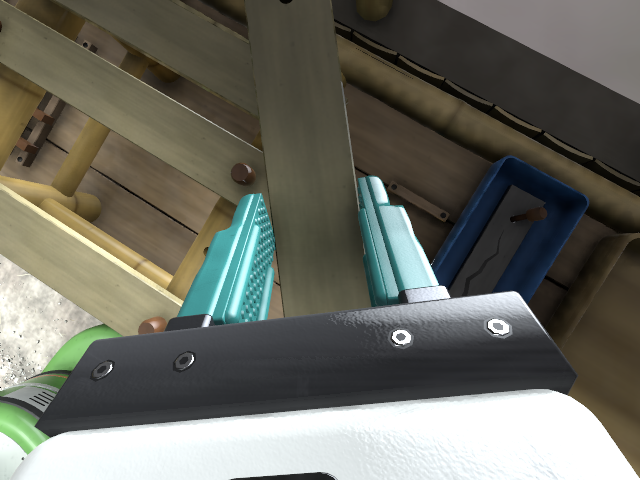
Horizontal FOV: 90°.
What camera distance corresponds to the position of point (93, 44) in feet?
1.440

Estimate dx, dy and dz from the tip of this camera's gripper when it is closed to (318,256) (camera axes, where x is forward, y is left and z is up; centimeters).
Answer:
(0.2, -0.2, -2.2)

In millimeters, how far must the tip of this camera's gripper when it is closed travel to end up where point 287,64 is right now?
75

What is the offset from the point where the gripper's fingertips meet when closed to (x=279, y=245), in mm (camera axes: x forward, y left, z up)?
(4, 17, -17)

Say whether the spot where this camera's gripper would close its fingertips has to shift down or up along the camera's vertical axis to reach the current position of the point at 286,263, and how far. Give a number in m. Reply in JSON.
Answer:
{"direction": "down", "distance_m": 0.025}

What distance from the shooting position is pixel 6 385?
4.075 ft

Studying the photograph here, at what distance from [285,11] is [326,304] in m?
0.148

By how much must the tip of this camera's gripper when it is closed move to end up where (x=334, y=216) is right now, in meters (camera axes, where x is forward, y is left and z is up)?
(0.002, -0.010, -0.002)

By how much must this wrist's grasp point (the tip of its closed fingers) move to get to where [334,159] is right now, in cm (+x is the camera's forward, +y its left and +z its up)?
(0.2, -1.0, 2.5)

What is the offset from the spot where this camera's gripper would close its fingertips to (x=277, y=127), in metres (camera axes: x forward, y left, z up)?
(0.005, 0.018, 0.042)

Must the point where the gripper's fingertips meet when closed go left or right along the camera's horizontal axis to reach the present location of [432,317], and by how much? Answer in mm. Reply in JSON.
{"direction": "right", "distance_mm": 25}

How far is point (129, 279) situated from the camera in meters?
0.238

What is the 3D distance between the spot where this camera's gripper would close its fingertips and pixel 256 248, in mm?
45

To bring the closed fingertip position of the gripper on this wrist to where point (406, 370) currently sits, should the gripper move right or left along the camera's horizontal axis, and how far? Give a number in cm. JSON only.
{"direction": "right", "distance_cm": 1.8}

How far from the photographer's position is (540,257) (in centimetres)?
37.3

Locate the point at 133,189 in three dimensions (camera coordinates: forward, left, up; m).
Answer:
(0.429, 0.252, 0.068)

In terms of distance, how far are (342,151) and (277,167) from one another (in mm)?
33

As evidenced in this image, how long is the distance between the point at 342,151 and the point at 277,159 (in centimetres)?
3.2

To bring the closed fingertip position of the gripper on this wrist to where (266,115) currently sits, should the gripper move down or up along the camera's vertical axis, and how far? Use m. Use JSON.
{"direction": "up", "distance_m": 0.048}
